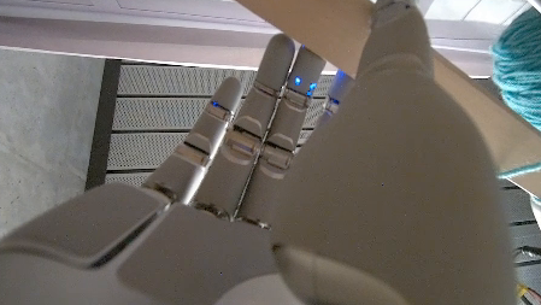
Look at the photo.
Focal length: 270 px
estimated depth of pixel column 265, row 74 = 134 mm
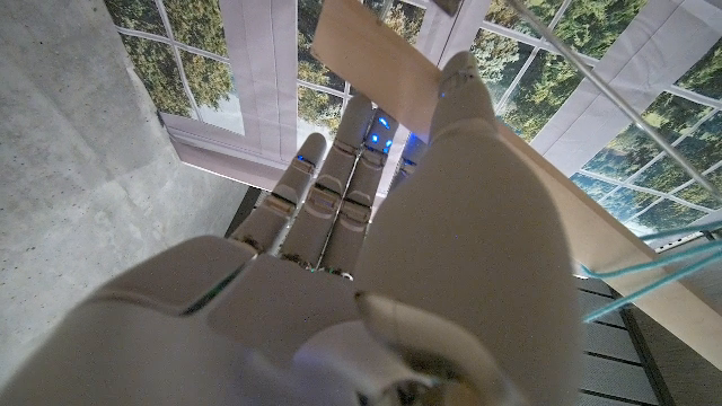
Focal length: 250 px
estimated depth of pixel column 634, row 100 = 498 mm
